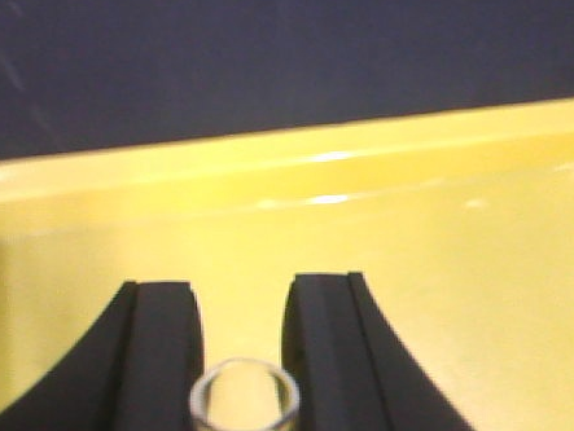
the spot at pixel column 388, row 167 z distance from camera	27.8 cm.
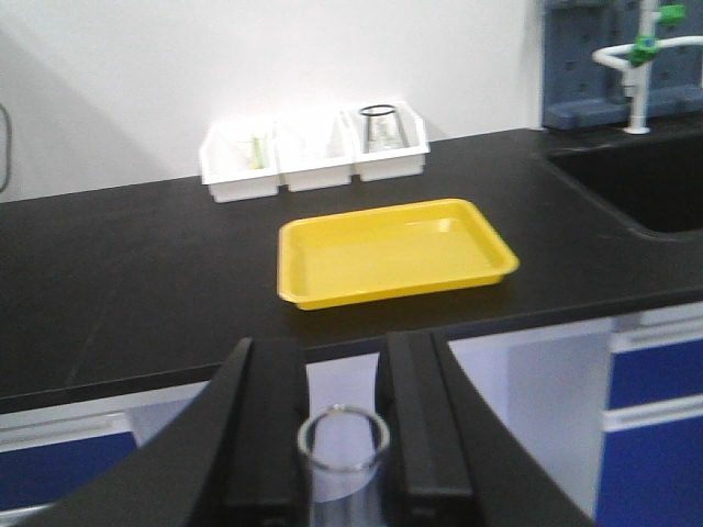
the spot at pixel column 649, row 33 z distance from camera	114.6 cm.
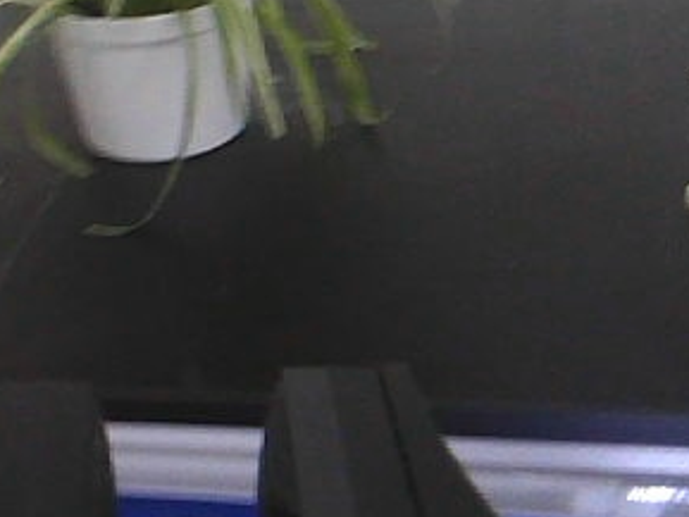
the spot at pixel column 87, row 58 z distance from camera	88.1 cm.
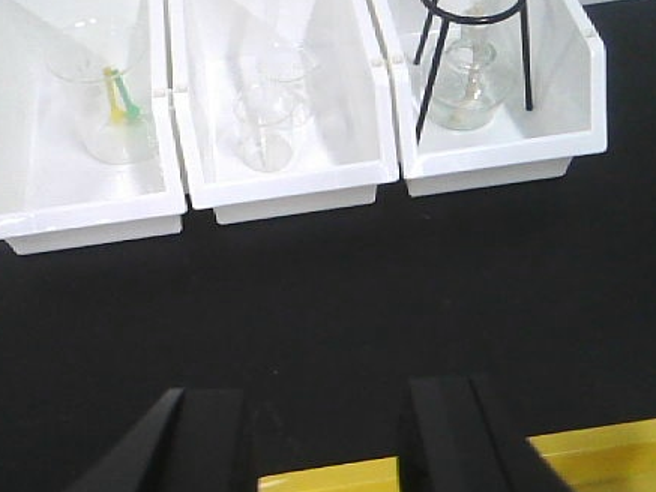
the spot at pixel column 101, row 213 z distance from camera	53.8 cm.
